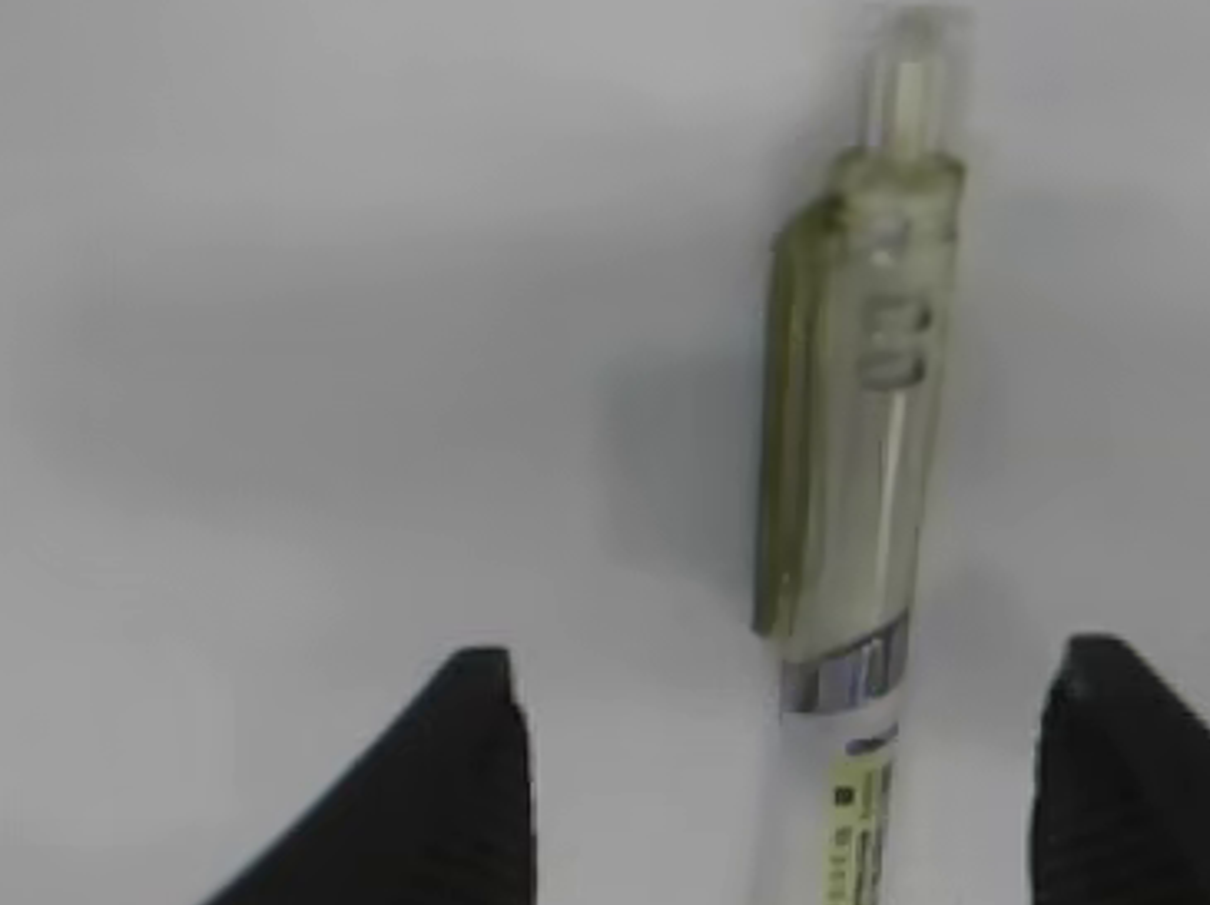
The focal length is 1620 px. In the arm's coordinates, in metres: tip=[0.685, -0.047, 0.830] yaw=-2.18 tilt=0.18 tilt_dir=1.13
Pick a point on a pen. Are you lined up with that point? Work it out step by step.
Pen: at (850, 614)
Going straight down, the gripper lands at: (817, 515)
Offset right in the image ≈ 0.004 m
Offset up in the image ≈ -0.009 m
Image right, in the arm's axes = (cos(yaw), sin(yaw)) = (cos(-2.18), sin(-2.18)) = (-0.572, -0.820)
Image up, in the arm's axes = (-sin(yaw), cos(yaw)) = (0.820, -0.572)
Move = offset right × image right + offset up × image up = 0.004 × (-0.572, -0.820) + (-0.009) × (0.820, -0.572) = (-0.010, 0.002) m
New position = tip + move = (0.685, -0.047) + (-0.010, 0.002) = (0.675, -0.045) m
Length of the move = √((-0.010)² + 0.002²) = 0.010 m
Lined up (within 0.02 m)? 0.010 < 0.02, so yes
